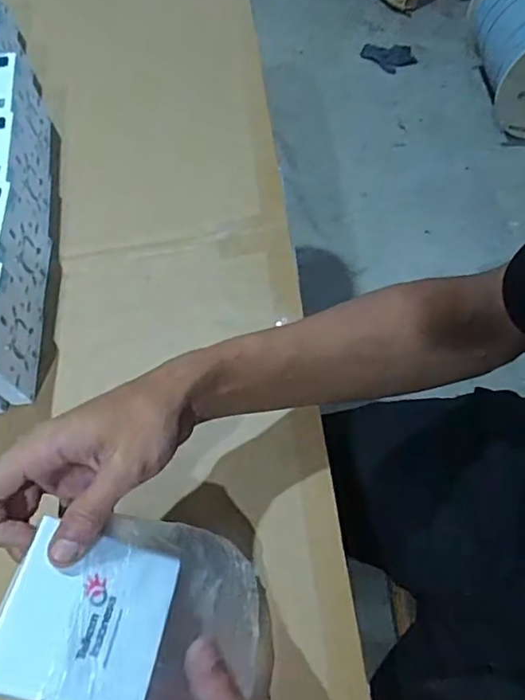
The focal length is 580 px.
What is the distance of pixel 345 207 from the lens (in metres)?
1.466

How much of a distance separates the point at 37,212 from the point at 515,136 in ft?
4.538

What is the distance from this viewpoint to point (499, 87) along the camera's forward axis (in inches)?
54.73

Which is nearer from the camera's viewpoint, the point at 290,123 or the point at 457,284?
the point at 457,284

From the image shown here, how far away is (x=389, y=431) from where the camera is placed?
0.566m

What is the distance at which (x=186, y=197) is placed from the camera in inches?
23.23

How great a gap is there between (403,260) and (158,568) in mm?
1201

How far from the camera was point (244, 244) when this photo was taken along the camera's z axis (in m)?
0.554

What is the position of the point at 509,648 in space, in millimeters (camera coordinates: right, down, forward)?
(187, 225, 433)

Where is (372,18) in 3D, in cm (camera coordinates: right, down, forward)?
(33.6, -101.2, 172.0)

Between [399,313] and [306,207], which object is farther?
[306,207]

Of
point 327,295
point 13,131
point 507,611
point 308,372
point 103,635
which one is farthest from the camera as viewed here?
point 327,295

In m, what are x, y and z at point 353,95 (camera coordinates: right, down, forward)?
(0.258, -0.718, 1.601)

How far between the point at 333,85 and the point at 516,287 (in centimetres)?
140.3

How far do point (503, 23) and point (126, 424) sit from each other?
4.915 ft

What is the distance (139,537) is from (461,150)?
1490 millimetres

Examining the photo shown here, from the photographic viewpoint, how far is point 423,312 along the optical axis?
0.424 metres

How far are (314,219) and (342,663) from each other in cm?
116.6

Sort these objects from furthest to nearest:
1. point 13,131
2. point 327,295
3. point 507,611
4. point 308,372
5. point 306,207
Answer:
1. point 306,207
2. point 327,295
3. point 13,131
4. point 507,611
5. point 308,372

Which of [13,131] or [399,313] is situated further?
[13,131]

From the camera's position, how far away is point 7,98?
54.6 centimetres

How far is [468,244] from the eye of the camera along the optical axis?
1.437 m

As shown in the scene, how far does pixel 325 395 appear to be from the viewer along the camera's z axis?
0.420 m
